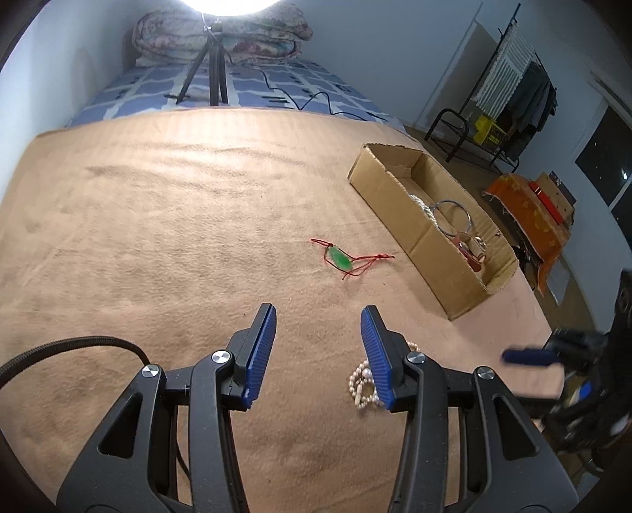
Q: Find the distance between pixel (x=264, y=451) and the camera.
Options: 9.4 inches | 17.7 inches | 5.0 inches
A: 5.0 inches
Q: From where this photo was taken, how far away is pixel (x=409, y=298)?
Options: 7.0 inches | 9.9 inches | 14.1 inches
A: 9.9 inches
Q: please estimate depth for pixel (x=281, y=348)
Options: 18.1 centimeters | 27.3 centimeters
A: 18.1 centimeters
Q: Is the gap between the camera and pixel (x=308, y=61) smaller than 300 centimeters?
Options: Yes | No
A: Yes
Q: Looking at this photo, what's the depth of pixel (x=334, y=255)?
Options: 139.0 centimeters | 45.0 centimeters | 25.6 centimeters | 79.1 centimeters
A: 25.6 centimeters
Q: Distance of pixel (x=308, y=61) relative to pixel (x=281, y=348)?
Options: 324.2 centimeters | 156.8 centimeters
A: 156.8 centimeters
